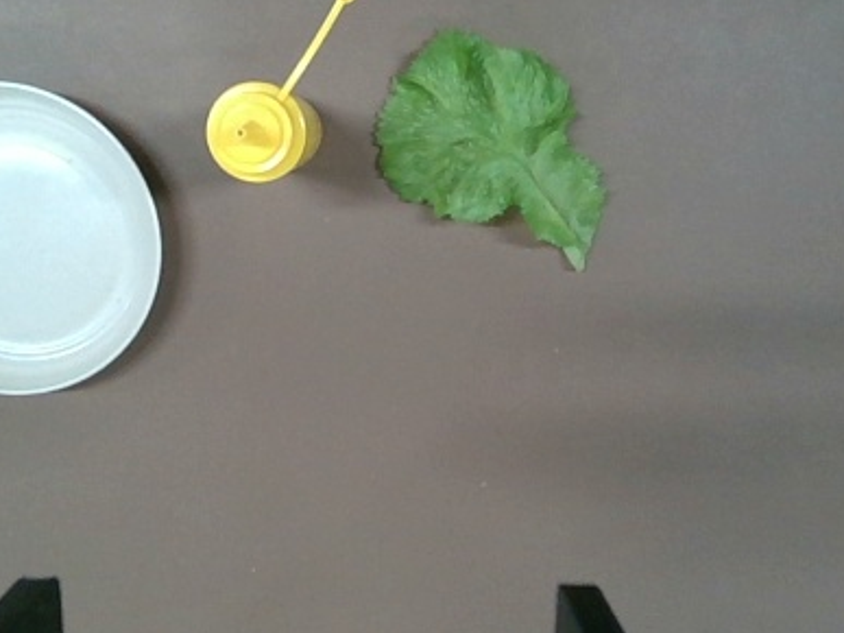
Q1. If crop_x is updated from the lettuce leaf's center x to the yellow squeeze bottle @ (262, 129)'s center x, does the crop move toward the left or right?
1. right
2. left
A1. 2

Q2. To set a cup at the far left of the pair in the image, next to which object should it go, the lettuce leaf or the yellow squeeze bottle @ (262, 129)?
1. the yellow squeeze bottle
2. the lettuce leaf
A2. 1

